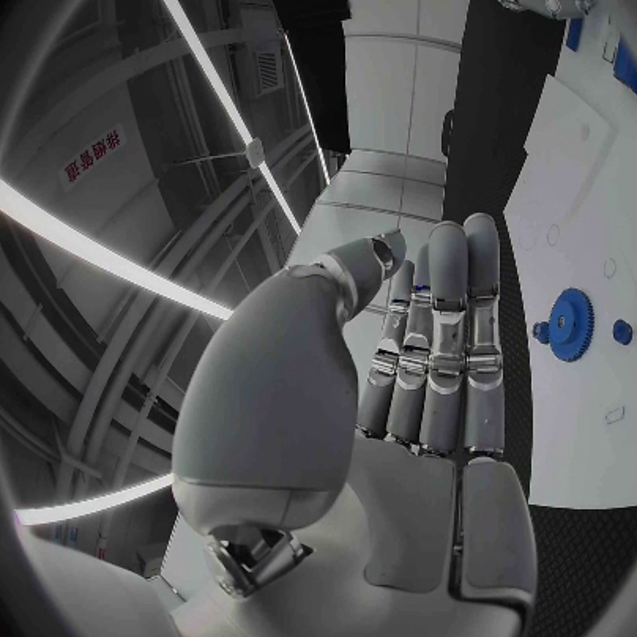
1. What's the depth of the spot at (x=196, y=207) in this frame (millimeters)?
2250 mm.
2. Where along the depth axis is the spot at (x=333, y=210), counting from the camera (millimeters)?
1945 mm.
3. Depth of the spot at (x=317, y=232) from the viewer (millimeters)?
1843 mm.
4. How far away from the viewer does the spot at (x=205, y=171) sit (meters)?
2.220 m.
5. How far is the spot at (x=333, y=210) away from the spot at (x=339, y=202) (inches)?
4.7 in.
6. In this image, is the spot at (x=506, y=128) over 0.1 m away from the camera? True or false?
True.
